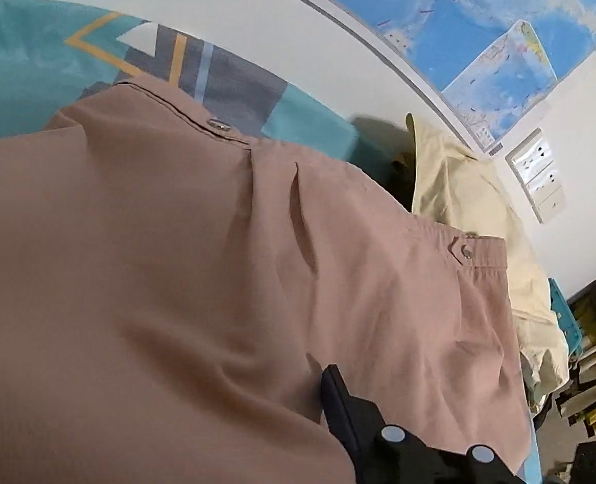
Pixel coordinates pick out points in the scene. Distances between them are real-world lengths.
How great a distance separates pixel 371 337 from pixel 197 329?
8.7 cm

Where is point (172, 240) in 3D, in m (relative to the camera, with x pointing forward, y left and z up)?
(0.119, 0.049, 0.002)

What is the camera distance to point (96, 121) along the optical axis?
12.6 centimetres

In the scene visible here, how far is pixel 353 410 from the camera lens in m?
0.082

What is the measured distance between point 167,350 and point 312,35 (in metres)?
0.341

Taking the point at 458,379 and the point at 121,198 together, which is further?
the point at 458,379

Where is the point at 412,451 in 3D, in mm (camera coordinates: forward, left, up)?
(63, -31, -50)

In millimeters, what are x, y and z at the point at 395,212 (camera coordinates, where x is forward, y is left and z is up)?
(228, -72, 24)

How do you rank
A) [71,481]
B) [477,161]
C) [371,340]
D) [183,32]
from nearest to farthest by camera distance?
1. [71,481]
2. [371,340]
3. [183,32]
4. [477,161]

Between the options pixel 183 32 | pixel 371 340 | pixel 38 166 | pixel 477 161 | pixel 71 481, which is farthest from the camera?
pixel 477 161

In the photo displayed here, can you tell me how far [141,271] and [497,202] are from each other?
18.46 inches

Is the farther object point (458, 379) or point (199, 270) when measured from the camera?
point (458, 379)

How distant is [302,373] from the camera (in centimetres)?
10.5

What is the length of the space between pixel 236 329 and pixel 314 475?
0.192 feet

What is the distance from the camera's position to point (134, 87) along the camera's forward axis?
5.93 inches

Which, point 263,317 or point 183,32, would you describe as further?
point 183,32

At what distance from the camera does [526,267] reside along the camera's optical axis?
41.8 centimetres

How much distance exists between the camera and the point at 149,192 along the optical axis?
12.5cm

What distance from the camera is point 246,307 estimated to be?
0.371 ft

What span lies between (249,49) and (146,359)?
32.5 centimetres

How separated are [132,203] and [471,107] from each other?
44.5cm

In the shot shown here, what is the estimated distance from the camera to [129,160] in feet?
0.419

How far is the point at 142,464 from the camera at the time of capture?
0.050 meters
